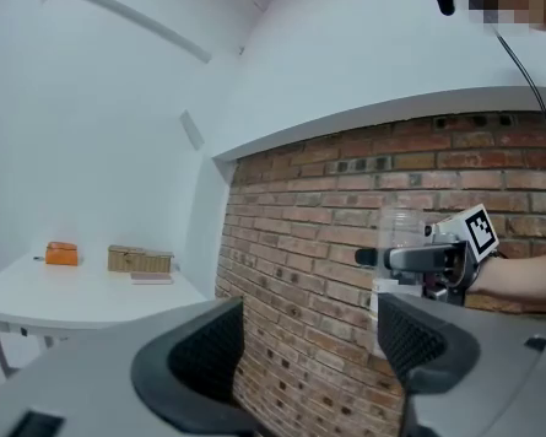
Operator: Camera-wise, pixel (270, 281) or pixel (205, 208), which is closer?
Robot: pixel (270, 281)
Operator: What is the true 3D distance from pixel (205, 208) to pixel (232, 49)?
Robot: roughly 1190 millimeters
Operator: Camera-to-pixel (366, 199) range?
Robot: roughly 509 millimeters
Operator: Depth to pixel (232, 49), please.
Robot: roughly 1108 millimeters
Operator: Pixel (357, 235) is how far from the camera?
Robot: roughly 514 millimeters
Operator: What's the z-distance of pixel (394, 60) from the camera?
Robot: roughly 341 millimeters
Operator: How far is pixel (232, 281) from me, looking through this camera?
Robot: roughly 952 millimeters
